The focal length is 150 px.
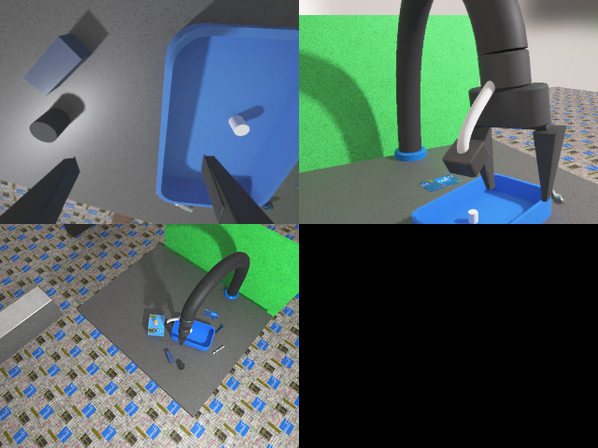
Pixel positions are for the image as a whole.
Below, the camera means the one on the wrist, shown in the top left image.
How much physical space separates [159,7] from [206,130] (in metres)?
0.151

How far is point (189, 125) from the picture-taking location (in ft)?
0.647

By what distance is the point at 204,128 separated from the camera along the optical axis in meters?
0.197

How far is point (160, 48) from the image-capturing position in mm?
151

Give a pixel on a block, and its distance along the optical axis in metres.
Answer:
(57, 63), 0.148 metres

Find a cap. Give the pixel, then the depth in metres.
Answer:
(238, 125), 0.168 metres

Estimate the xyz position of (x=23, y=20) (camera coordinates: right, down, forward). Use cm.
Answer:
(-12.3, -9.1, 15.1)

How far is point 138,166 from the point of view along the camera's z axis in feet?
0.846

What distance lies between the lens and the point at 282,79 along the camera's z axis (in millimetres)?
152

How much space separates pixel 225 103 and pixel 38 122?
0.216 metres

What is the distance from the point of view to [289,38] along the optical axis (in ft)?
0.333

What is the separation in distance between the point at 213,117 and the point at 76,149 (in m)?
0.206

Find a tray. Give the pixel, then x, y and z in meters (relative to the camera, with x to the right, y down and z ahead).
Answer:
(250, 89), at (0.110, -0.024, 0.162)

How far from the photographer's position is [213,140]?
207 millimetres

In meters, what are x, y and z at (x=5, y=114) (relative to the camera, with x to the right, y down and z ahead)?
(-0.199, 0.003, 0.224)

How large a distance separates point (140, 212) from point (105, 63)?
1.024 ft

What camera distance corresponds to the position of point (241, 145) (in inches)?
8.14
